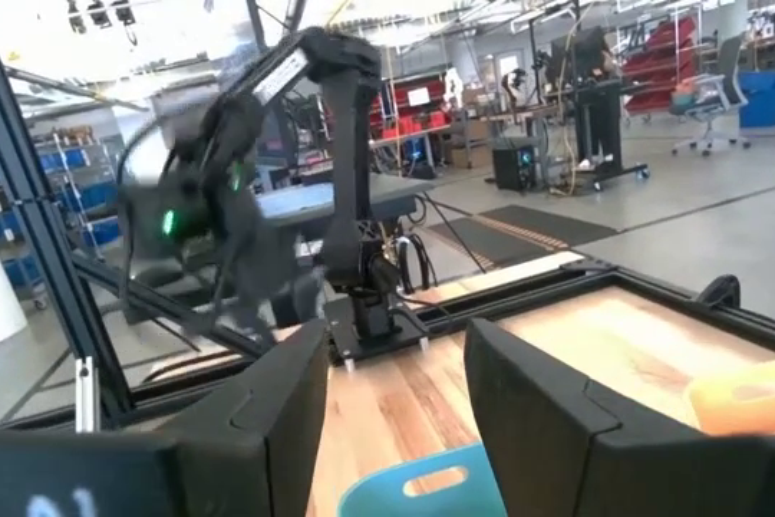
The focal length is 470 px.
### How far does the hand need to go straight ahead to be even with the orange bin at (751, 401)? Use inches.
7.5 in more.

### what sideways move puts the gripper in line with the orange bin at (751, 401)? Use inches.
Approximately 11.3 in right.

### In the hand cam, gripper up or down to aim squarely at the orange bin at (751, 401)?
Move the hand down.

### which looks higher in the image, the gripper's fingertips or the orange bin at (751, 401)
The gripper's fingertips are higher in the image.

